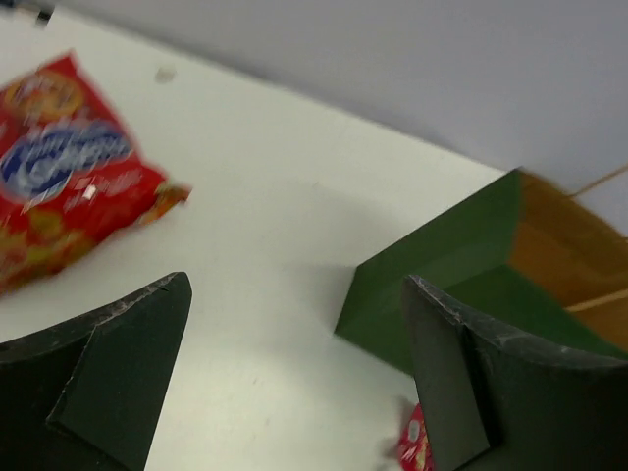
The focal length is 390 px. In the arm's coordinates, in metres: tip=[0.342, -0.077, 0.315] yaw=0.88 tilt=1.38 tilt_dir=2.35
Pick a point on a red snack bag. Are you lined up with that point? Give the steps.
Red snack bag: at (77, 182)
Where the gripper would land if it went straight down: (165, 375)
Gap right in the picture ≈ -0.116 m
Gap up in the picture ≈ 0.148 m
Picture right, in the arm's axes = (cos(yaw), sin(yaw)) = (cos(0.88), sin(0.88)) = (0.637, 0.771)
Picture up, in the arm's axes = (-sin(yaw), cos(yaw)) = (-0.771, 0.637)
Move = gap right × picture right + gap up × picture up = -0.116 × (0.637, 0.771) + 0.148 × (-0.771, 0.637) = (-0.188, 0.005) m
Target = tip + move = (0.342, -0.077) + (-0.188, 0.005) = (0.154, -0.072) m
Length of the move = √((-0.188)² + 0.005²) = 0.188 m
Lined up (within 0.02 m)? 0.188 ≥ 0.02, so no
